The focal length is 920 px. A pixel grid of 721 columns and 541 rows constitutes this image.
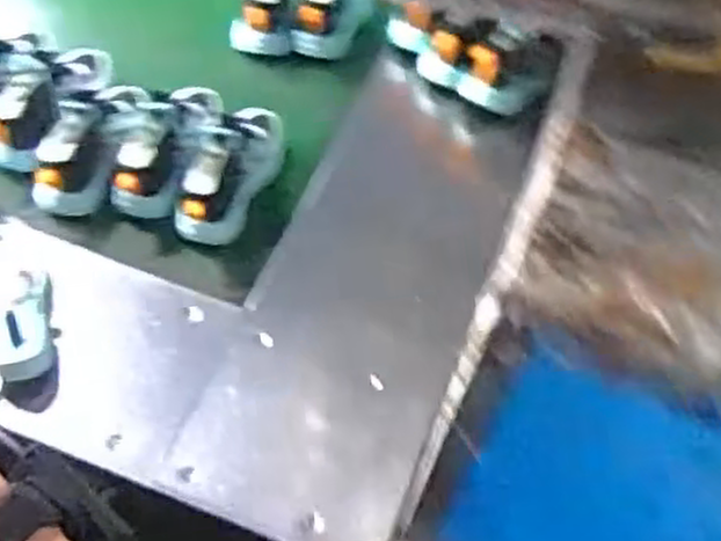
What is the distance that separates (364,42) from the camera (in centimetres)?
134.8

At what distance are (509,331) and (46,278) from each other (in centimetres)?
58.8

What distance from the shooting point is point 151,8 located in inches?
57.85

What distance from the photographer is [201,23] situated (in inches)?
57.69

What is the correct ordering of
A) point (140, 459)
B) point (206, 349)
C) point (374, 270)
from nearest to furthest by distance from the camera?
point (140, 459), point (206, 349), point (374, 270)

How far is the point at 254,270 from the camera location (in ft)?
3.473

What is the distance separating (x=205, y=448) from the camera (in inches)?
36.41

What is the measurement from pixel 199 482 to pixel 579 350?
0.460m

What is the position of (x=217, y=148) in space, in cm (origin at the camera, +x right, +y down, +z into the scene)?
(-16.9, -14.3, 107.8)

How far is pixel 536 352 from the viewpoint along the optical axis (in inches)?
23.37

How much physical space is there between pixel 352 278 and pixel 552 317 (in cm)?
55.2

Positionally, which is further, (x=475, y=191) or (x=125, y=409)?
(x=475, y=191)

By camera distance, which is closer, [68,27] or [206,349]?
[206,349]

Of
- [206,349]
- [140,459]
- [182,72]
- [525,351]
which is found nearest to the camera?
[525,351]

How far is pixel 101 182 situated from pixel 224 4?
500 millimetres

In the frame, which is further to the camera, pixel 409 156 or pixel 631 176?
pixel 409 156

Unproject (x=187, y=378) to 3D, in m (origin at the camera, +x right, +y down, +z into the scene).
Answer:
(-0.188, 0.117, 0.977)

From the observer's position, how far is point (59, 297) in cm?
100.2

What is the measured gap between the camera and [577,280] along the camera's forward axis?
580mm

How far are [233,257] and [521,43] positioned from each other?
46.7 centimetres

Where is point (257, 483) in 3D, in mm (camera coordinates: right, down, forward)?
(-104, 216, 912)

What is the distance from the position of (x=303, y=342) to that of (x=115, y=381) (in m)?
0.213

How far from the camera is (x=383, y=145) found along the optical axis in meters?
1.228
